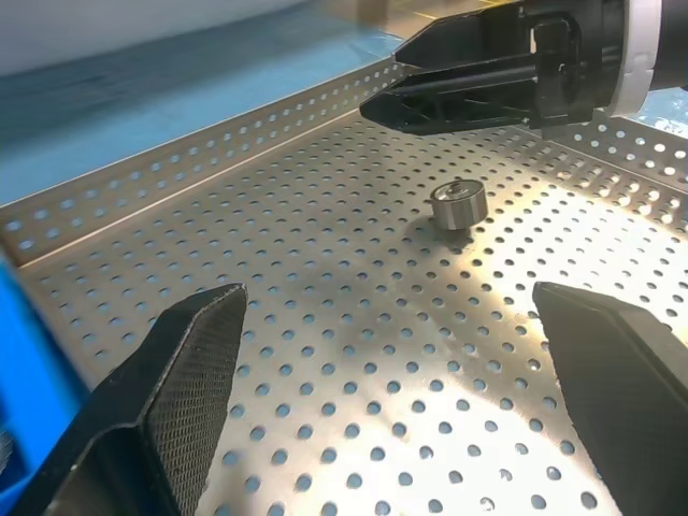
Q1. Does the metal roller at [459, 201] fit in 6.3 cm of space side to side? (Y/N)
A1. Y

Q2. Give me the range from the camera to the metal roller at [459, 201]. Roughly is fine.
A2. ~27 cm

